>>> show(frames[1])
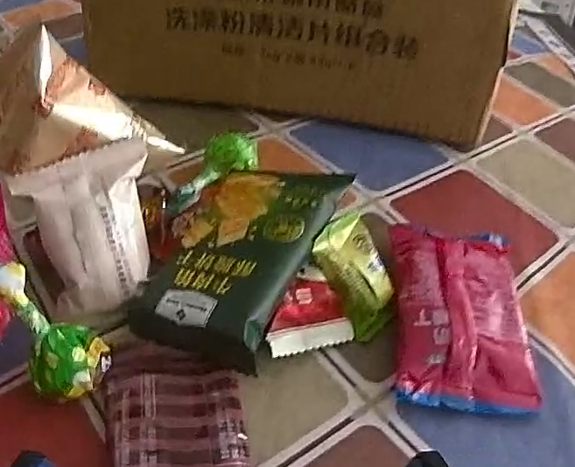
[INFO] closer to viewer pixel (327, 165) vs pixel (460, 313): pixel (460, 313)
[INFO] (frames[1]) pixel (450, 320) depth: 179 mm
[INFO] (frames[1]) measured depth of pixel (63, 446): 145 mm
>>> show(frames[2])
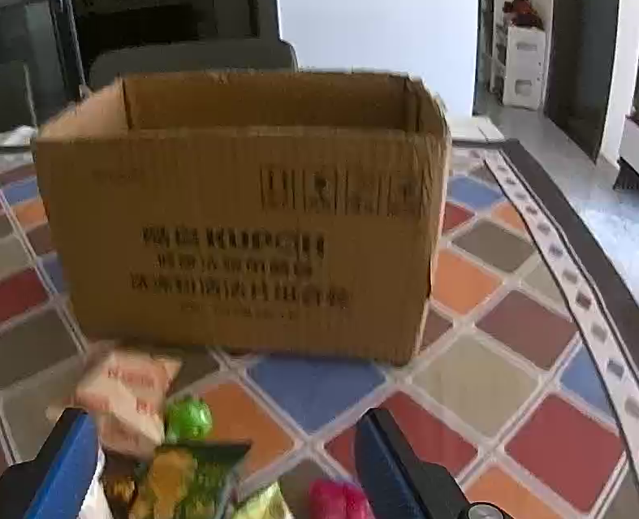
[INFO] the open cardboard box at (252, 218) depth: 256 mm
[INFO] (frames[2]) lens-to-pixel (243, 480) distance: 243 mm
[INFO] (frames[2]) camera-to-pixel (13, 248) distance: 431 mm
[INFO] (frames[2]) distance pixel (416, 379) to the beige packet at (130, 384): 173 mm
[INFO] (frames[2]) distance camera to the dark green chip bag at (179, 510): 199 mm
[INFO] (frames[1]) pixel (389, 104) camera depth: 285 mm
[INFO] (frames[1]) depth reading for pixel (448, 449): 156 mm
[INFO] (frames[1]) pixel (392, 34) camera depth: 258 mm
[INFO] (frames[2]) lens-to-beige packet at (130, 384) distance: 252 mm
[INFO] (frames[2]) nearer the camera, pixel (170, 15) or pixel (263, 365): pixel (263, 365)
